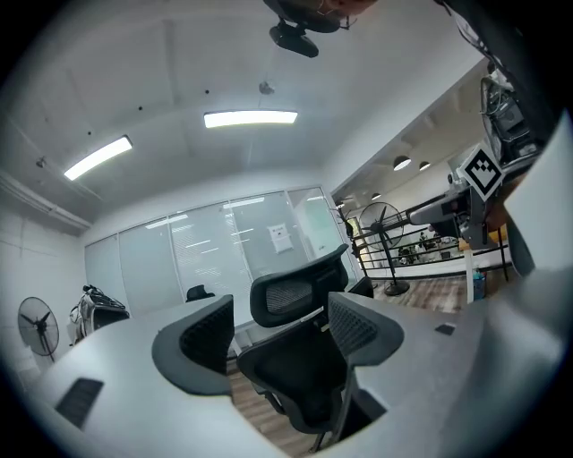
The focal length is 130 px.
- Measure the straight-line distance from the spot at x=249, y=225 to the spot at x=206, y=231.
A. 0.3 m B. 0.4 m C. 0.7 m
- C
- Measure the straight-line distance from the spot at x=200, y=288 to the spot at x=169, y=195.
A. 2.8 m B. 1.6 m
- B
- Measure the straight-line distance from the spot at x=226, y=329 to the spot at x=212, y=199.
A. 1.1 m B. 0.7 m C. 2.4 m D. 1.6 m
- C
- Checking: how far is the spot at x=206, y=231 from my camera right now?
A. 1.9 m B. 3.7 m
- A
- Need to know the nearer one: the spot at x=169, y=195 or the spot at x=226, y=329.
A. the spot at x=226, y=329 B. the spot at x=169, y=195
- A
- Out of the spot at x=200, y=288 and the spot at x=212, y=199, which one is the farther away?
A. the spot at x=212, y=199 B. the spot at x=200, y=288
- A
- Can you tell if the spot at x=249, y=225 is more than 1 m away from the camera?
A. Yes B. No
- A
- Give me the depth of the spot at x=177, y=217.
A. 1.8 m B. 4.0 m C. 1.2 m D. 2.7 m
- A
